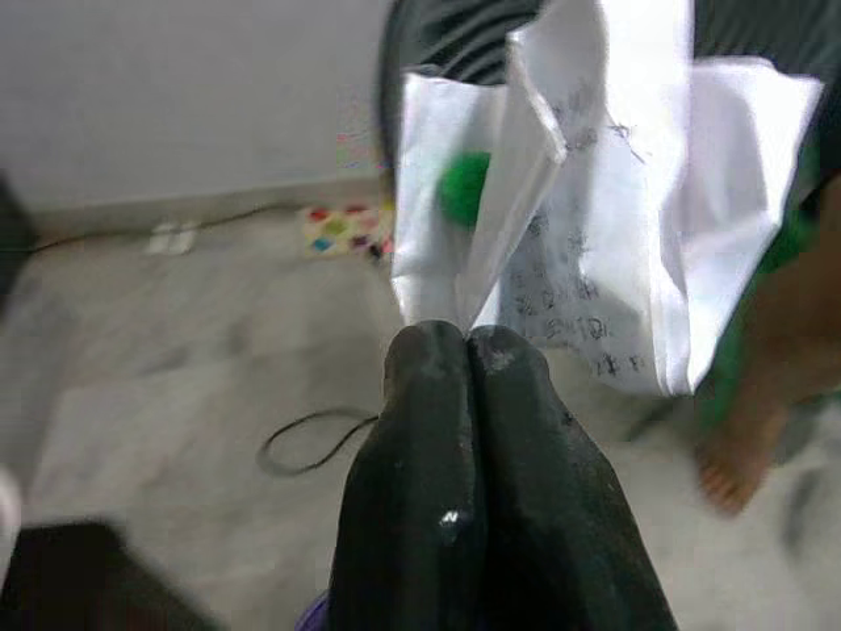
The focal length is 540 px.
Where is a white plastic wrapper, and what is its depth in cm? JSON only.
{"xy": [640, 170], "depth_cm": 9.6}
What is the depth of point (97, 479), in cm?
86.6
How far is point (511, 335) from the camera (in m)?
0.098
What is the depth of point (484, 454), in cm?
6.8
